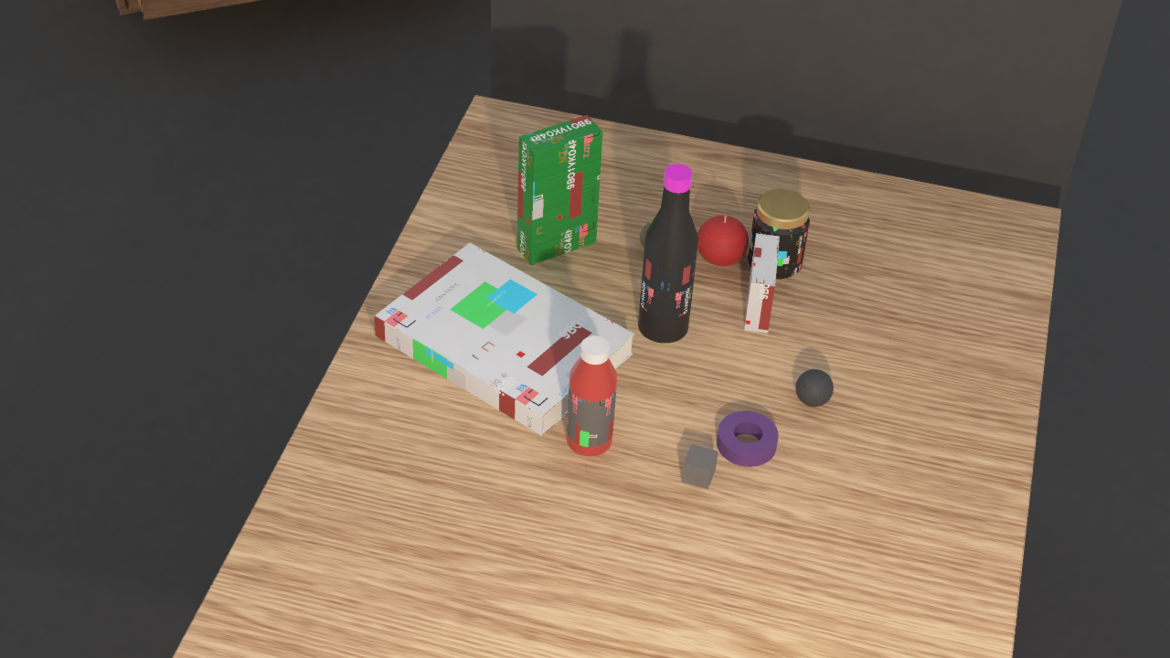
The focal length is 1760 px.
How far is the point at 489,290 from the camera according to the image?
2.064m

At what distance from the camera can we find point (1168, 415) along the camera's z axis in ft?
9.505

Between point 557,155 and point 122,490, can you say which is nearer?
point 557,155

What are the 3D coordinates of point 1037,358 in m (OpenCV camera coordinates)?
(0.531, 0.035, 2.064)

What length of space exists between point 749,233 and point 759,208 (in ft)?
0.374

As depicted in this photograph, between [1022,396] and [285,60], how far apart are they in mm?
1961

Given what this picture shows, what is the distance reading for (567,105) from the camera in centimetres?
250.1

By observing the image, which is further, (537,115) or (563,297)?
(537,115)

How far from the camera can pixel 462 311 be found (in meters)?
2.036

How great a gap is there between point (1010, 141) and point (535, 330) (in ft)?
2.464

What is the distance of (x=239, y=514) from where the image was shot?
8.731 feet

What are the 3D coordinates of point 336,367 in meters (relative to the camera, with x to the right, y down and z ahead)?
(-0.283, 0.044, 2.005)

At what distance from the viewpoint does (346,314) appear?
9.808 feet

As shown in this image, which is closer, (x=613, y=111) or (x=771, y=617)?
(x=771, y=617)

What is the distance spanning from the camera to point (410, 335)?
200.2 cm

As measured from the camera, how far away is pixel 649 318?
2039 millimetres

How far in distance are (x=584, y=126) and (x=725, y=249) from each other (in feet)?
0.747
